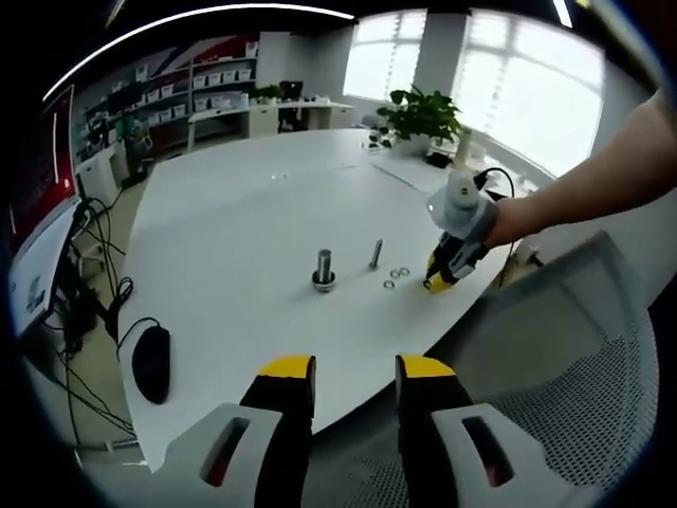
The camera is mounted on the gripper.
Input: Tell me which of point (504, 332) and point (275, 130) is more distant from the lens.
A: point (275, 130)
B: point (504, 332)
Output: A
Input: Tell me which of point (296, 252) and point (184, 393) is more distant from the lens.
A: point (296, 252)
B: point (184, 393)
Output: A
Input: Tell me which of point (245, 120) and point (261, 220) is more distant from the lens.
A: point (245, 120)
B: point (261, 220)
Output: A
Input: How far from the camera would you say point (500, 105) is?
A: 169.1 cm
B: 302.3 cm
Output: A
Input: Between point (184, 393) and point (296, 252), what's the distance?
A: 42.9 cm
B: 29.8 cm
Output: B
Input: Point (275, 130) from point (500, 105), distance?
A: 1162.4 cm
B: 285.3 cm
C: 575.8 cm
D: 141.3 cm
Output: B
